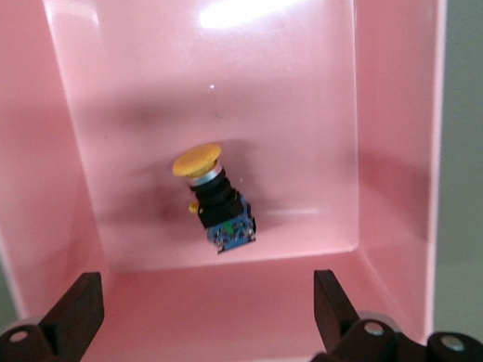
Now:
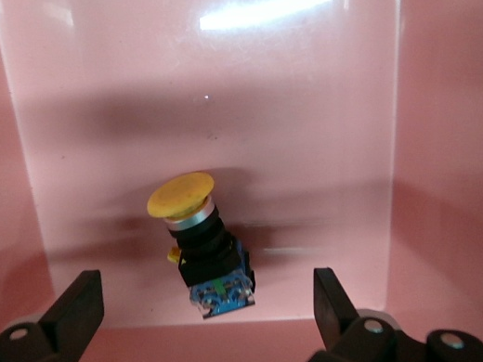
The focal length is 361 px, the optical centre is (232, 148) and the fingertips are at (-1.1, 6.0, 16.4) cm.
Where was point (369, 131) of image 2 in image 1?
[337, 108]
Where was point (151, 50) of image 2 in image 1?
[169, 53]
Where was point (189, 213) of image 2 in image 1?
[204, 172]
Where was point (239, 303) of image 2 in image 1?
[244, 240]
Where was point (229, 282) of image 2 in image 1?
[236, 224]
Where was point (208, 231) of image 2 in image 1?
[218, 186]
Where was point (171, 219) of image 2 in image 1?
[190, 177]
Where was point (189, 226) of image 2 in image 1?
[204, 183]
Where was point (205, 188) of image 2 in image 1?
[215, 154]
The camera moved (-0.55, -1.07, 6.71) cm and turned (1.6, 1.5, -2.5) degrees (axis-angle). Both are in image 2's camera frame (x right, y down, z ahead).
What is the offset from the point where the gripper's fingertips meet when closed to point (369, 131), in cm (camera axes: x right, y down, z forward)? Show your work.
In image 1: (337, 108)
Lens distortion: small
Without the rotation = (337, 108) rotated by (-1.6, -1.5, 2.5) degrees = (328, 123)
Parallax in x = 328 - 369 = -41 px
Pixels from centre = 328 - 232 = 96 px
Depth = (focal length × move right - pixels from centre × move ahead) / parallax = (361 × (-0.55) - 96 × 6.71) / (-41) = (-198.55 - 644.16) / (-41) = -842.71 / (-41) = 20.6 cm
Right of the camera = (x - centre x) × depth / focal length = (369 - 232) × 20.6 / 361 = 7.8 cm
Down from the camera = (y - centre y) × depth / focal length = (131 - 148) × 20.6 / 361 = -1.0 cm
From the fingertips = (right, down, depth) - fingertips = (7.8, -1.0, 20.6) - (-1.1, 6.0, 16.4) = (8.9, -7.0, 4.2) cm
Would the fingertips close on that exact spot? no
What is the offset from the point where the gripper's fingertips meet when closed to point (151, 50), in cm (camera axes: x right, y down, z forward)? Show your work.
In image 1: (169, 53)
Lens distortion: small, but the point shifts too little to triangulate reliably
Depth by eye ≈ 19.8 cm
Right of the camera = (x - centre x) × depth / focal length = (151 - 232) × 19.8 / 361 = -4.4 cm
Down from the camera = (y - centre y) × depth / focal length = (50 - 148) × 19.8 / 361 = -5.4 cm
From the fingertips = (right, down, depth) - fingertips = (-4.4, -5.4, 19.8) - (-1.1, 6.0, 16.4) = (-3.3, -11.4, 3.4) cm
Would the fingertips close on that exact spot? no
